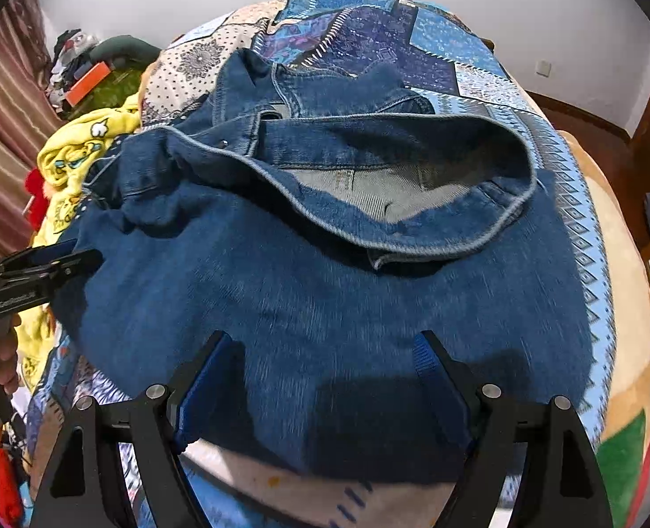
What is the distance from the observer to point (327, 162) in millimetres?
180

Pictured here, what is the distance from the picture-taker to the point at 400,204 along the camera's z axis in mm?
164

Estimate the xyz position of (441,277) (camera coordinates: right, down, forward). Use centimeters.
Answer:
(6.1, 0.7, 13.5)

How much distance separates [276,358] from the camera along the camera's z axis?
0.397 feet

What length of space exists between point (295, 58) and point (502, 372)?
41.8 centimetres

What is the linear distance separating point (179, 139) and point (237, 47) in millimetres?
431

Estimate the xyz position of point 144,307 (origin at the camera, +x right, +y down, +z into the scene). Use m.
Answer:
(-0.112, 0.027, 0.142)

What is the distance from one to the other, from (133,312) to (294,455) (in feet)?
0.427

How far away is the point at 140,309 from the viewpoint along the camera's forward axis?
0.470 feet

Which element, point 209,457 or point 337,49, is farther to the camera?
point 337,49

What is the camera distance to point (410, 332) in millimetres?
124

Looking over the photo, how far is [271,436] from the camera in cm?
10.6

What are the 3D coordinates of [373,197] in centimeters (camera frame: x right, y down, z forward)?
(3.1, -4.2, 16.9)

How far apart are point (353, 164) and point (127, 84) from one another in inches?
65.58

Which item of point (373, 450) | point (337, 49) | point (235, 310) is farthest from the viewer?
point (337, 49)

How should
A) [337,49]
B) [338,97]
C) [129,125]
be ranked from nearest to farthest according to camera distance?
[338,97]
[337,49]
[129,125]

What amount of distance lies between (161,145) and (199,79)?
39.5cm

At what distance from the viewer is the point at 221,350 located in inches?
3.71

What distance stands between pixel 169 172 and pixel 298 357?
0.145 metres

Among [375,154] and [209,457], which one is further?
[375,154]

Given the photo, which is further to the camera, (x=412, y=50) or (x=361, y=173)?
(x=412, y=50)

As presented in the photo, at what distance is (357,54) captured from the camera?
31.3 centimetres

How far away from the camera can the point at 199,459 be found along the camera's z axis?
0.363 ft
